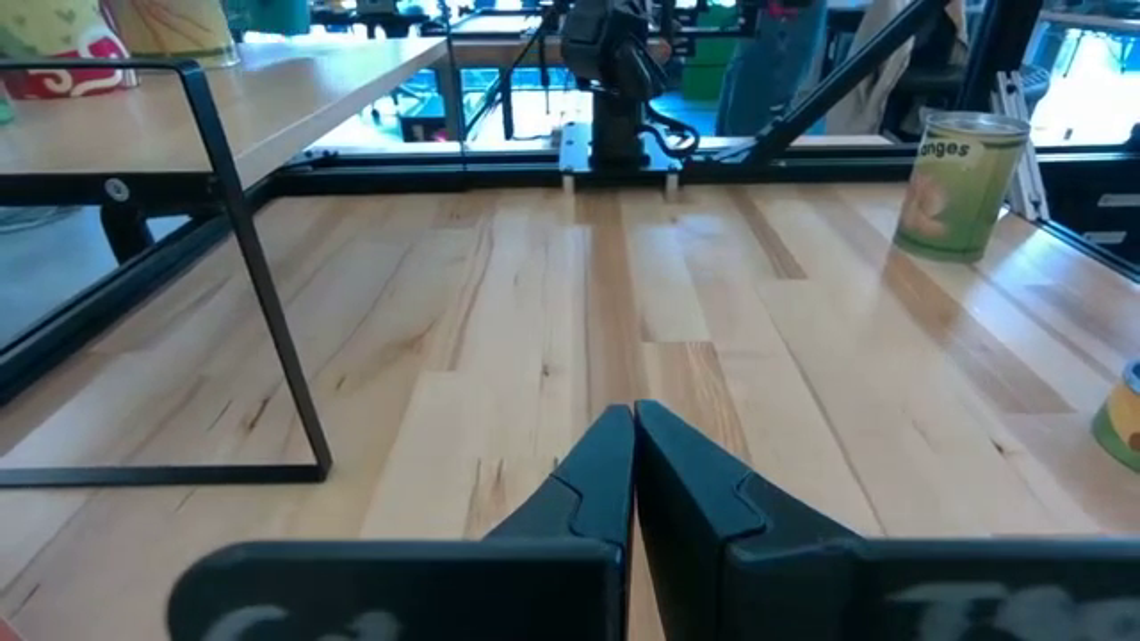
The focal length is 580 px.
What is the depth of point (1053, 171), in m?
0.581
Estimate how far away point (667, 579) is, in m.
0.081
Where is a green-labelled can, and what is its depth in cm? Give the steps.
Position in the image: (971, 148)
Endpoints: (941, 259), (982, 113)
Apparent size = sqrt((982 - 941)**2 + (259 - 113)**2) = 152 px
True size ~ 11.0 cm
Depth = focal length * true size / apparent size = 580 * 11.0 / 152 = 42.0 cm
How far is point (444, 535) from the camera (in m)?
0.240
